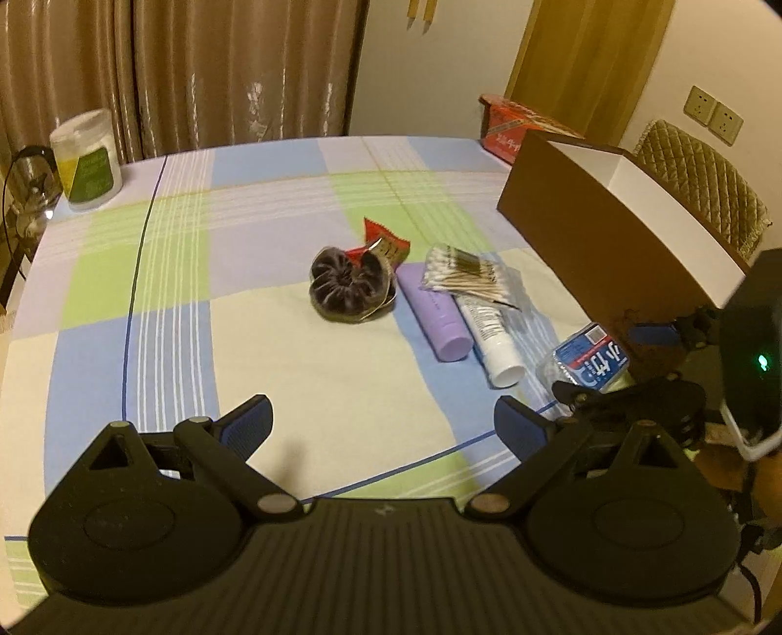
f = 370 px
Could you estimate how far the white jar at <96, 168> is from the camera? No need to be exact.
11 in
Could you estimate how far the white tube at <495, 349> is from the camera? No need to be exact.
10 in
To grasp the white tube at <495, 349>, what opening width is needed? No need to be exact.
1 in
